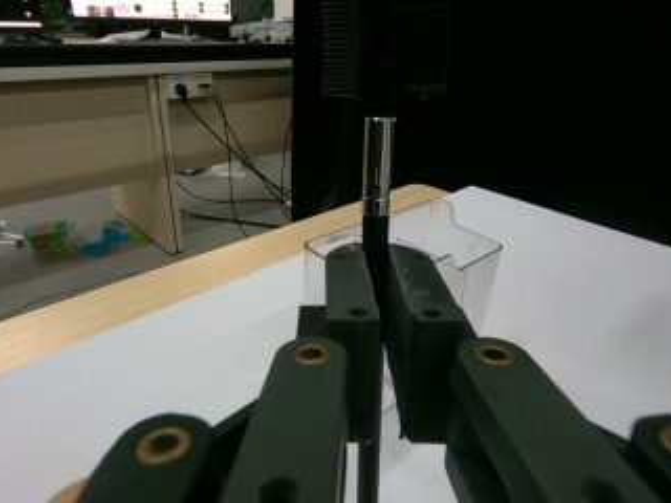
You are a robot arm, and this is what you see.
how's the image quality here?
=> The image is a bit soft and grainy, and the upper right is almost completely black.
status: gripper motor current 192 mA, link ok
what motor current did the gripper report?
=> The gripper reported a motor current of 192 mA.
For this image, determine the depth of the spot at pixel (491, 369). Answer in a sentence.
=> The spot at pixel (491, 369) is at a depth of 0.067m.
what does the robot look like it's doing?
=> It's gripping a thin stick-like object by a clear container, possibly to put it in or take it out.
What's the distance to the pen located at (376, 200) from the camera position? Answer in a sentence.
=> The camera sees the pen located at (376, 200) at a depth of 0.102m.
What's the depth to the spot at pixel (87, 110)? Answer in a sentence.
=> From the lens, the spot at pixel (87, 110) is about 1.403m away.
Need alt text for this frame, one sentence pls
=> A black gripper holds a slim black stick with a silver end in front of a clear plastic container on a white tabletop.
